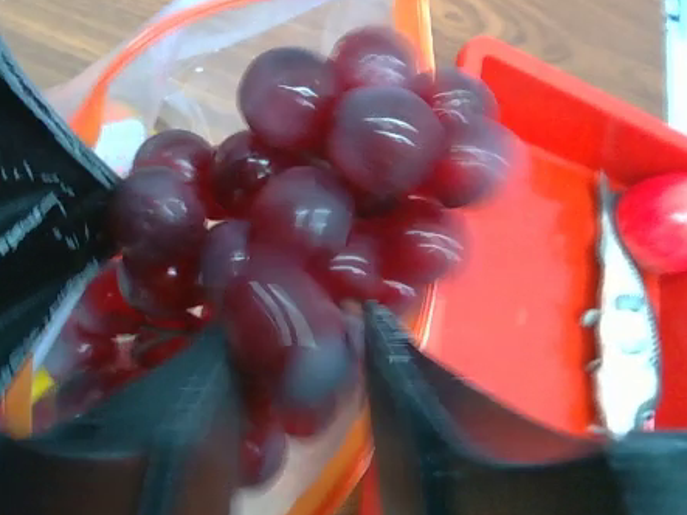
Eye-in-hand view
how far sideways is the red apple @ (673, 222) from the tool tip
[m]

right by 0.280

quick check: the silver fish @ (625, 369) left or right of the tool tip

right

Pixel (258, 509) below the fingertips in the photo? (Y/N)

Y

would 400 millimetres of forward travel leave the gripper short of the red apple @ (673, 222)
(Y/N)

N

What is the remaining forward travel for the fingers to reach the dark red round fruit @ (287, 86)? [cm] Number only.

1.9

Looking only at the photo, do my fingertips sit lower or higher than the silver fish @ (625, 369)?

higher

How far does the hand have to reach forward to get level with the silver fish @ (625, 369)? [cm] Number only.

13.4

